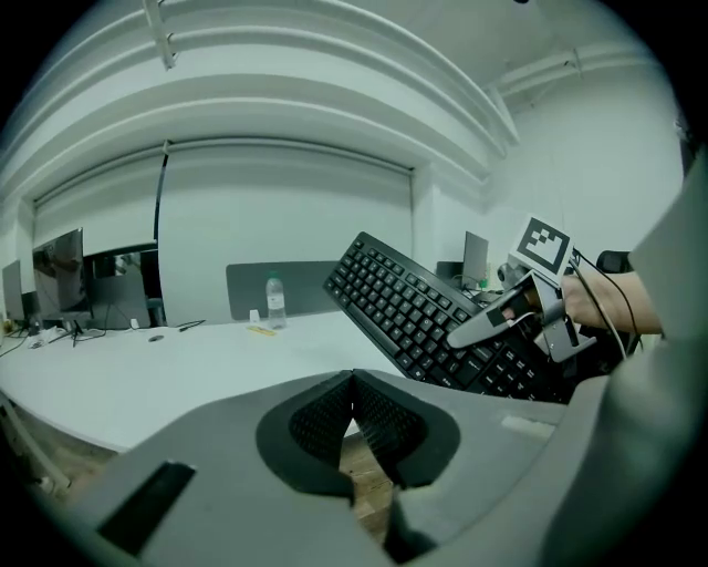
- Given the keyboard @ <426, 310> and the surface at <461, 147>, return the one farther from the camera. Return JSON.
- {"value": "surface at <461, 147>"}
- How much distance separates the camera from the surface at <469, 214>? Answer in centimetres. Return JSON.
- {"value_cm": 138.0}
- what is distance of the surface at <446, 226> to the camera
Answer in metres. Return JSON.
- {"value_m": 1.228}
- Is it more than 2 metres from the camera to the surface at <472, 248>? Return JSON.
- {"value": false}
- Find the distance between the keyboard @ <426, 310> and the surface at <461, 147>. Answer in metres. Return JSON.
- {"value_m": 1.738}
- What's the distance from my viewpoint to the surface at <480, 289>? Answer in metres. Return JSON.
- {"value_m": 1.469}
